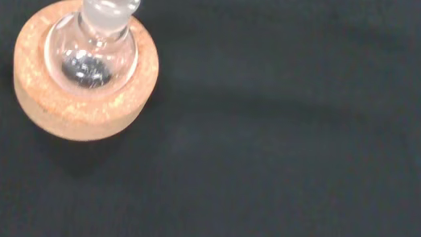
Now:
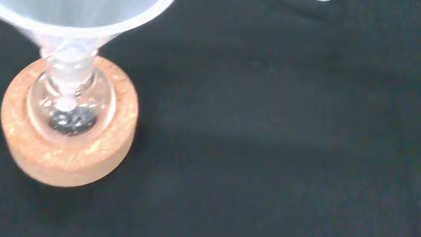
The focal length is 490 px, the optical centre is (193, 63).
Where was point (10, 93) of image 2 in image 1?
[23, 41]
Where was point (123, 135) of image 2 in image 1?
[147, 89]
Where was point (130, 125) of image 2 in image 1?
[153, 78]
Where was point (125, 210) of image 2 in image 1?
[143, 165]
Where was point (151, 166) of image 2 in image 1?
[167, 121]
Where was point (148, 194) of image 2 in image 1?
[165, 149]
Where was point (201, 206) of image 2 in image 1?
[218, 161]
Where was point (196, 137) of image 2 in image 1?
[208, 92]
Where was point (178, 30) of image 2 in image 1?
out of view
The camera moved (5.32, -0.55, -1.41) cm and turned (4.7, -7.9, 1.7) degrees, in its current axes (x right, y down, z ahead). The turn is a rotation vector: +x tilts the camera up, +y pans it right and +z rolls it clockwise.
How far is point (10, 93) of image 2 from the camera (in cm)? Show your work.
Match in image 1: (23, 41)
Lens distortion: small
Corrected for the turn = (23, 41) rotated by (-4.7, 7.9, -1.7) degrees = (96, 85)
Disparity in x = 96 - 10 = 86 px
Pixels from centre = 96 - 193 = -97 px
Depth = (focal length * move right - pixels from centre * move ahead) / disparity = (490 * 5.32 - (-97) * (-1.41)) / 86 = (2606.8 - 136.77) / 86 = 2470.03 / 86 = 28.7 cm
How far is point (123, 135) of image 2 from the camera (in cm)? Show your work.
Match in image 1: (147, 89)
Lens distortion: small
Corrected for the turn = (147, 89) rotated by (-4.7, 7.9, -1.7) degrees = (216, 130)
Disparity in x = 216 - 123 = 93 px
Pixels from centre = 216 - 193 = 23 px
Depth = (focal length * move right - pixels from centre * move ahead) / disparity = (490 * 5.32 - 23 * (-1.41)) / 93 = (2606.8 - (-32.43)) / 93 = 2639.23 / 93 = 28.4 cm
